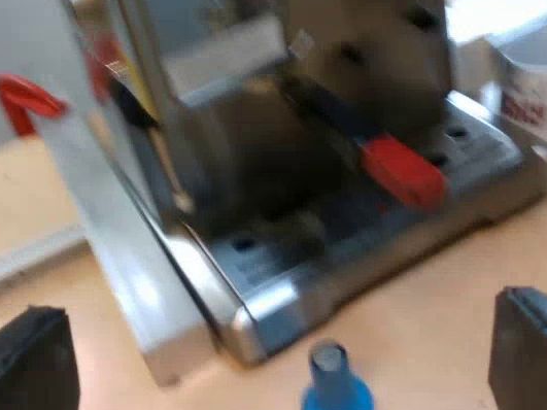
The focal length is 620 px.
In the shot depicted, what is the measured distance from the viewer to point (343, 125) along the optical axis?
1.204ft

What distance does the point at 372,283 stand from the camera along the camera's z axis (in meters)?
0.526

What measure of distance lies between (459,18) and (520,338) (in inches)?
32.35

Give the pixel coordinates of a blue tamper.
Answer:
(338, 396)

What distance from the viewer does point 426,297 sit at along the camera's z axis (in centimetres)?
50.8

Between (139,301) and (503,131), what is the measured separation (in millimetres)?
346

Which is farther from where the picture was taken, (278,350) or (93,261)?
(93,261)

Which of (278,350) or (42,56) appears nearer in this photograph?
(278,350)

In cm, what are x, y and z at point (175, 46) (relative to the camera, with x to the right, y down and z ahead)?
(-5.2, -8.4, 33.1)

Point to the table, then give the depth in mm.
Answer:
[464,293], 506 mm

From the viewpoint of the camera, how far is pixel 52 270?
598 mm

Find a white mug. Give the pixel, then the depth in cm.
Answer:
[536,77], 56.1 cm

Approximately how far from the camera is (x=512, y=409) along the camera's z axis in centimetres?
11.2

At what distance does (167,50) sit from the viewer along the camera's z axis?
0.331 metres

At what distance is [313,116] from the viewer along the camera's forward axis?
390mm

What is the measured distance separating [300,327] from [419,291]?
0.352ft

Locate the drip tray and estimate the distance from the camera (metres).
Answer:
[382, 227], 0.498 metres

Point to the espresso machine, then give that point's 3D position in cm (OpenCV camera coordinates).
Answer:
[237, 128], at (-3.0, -6.4, 51.6)

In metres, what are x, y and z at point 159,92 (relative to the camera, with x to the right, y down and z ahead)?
(-0.062, -0.062, 0.341)

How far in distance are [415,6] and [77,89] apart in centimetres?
53.9

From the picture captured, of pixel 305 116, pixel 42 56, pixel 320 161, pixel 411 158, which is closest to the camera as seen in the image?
pixel 411 158

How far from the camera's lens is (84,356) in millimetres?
521
